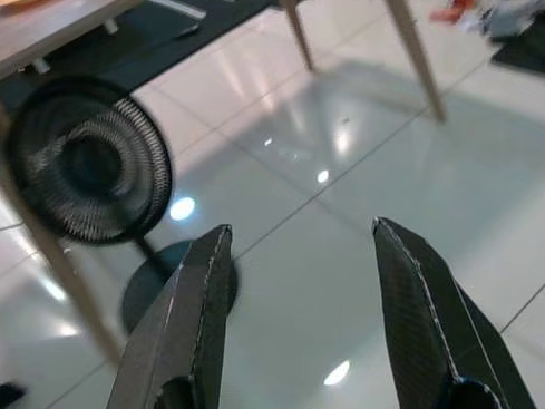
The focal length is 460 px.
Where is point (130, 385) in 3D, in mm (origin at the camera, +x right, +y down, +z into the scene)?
(-21, 27, 68)

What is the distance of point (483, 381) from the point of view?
0.067 meters

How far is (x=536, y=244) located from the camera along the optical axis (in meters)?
0.902

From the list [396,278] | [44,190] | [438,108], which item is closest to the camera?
[396,278]

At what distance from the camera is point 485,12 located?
151.6cm

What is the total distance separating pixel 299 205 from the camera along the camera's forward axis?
1185mm

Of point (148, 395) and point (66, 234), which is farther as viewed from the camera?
point (66, 234)

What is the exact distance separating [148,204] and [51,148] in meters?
0.193

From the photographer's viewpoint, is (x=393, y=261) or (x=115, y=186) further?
(x=115, y=186)

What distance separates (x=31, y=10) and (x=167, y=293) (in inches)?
32.35

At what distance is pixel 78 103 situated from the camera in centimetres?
76.1

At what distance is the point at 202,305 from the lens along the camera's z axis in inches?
3.12

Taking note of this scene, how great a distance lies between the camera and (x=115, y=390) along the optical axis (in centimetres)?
7.0

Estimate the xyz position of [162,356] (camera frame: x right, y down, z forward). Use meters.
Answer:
(-0.017, 0.023, 0.069)

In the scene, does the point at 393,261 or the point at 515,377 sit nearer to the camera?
the point at 515,377

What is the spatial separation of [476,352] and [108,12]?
0.665 meters

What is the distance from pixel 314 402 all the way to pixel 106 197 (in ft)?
1.731

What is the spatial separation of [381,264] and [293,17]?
1.449 metres

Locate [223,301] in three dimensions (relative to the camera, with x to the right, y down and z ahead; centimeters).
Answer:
(-1.0, 2.0, 9.4)

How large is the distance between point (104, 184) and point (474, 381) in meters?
0.799

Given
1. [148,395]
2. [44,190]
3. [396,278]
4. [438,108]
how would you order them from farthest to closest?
[438,108], [44,190], [396,278], [148,395]

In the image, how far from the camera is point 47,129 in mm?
735

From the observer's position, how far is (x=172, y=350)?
0.230 ft
